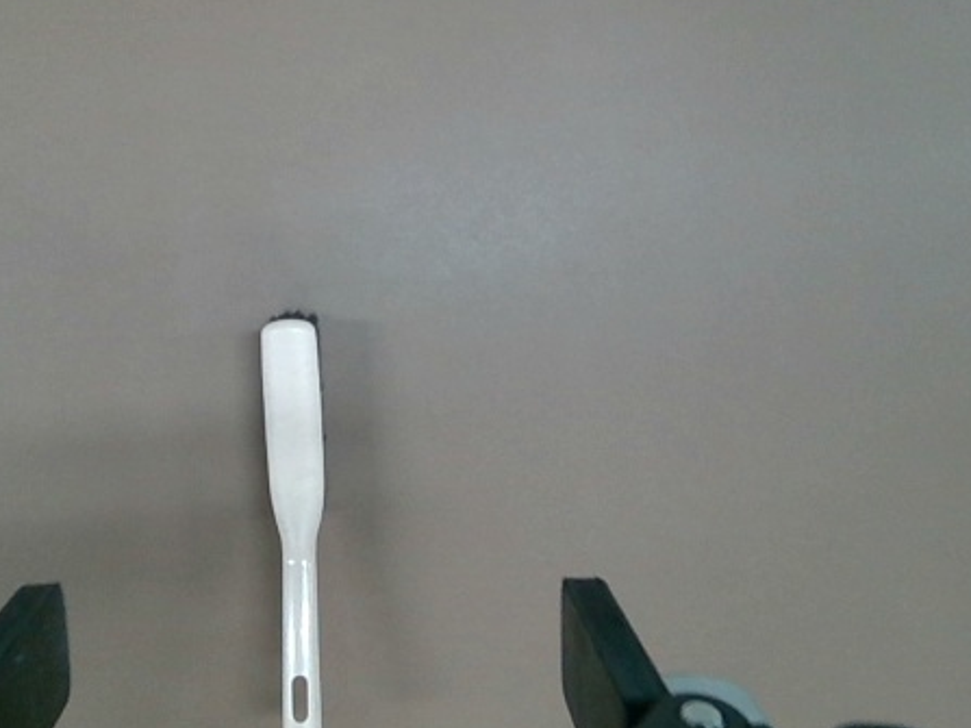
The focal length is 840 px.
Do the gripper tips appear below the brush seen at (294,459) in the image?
Yes.
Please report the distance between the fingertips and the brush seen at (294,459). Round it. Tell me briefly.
Distance from the fingertips to the brush: 42 centimeters.
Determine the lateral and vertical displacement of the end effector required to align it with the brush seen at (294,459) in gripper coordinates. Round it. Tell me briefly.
Go 4 centimeters to the left and 11 centimeters down.
